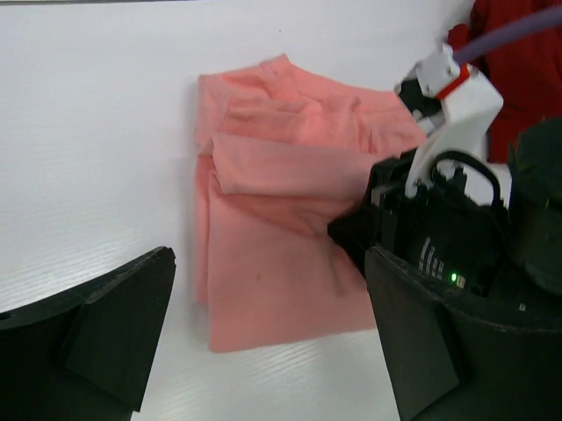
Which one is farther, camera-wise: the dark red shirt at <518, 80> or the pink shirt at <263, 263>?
It would be the dark red shirt.
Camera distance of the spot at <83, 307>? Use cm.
Its depth is about 8.4 centimetres.
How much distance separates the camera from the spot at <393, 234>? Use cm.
It's about 22.5 centimetres away.
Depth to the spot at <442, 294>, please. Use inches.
About 3.6 inches.
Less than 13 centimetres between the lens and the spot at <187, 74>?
no
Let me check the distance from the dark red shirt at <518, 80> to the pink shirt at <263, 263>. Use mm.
My estimate is 360 millimetres.
